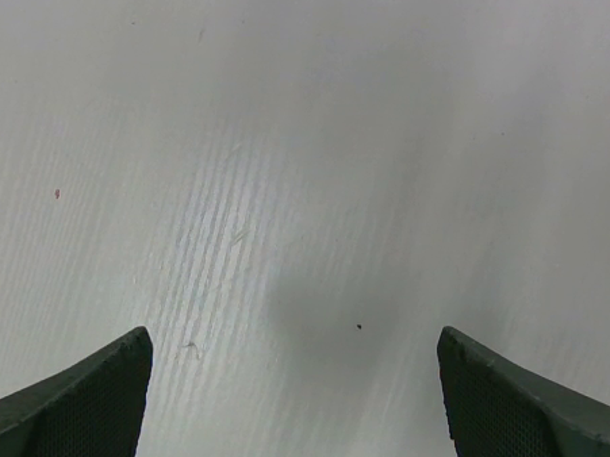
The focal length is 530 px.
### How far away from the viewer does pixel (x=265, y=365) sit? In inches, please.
around 7.9 in

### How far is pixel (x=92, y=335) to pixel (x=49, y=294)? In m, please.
around 0.026 m

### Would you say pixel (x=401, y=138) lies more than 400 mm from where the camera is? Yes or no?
no

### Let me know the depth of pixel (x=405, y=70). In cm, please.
around 19.4 cm

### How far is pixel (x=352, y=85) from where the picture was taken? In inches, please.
around 7.8 in

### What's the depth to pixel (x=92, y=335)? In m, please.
around 0.213 m

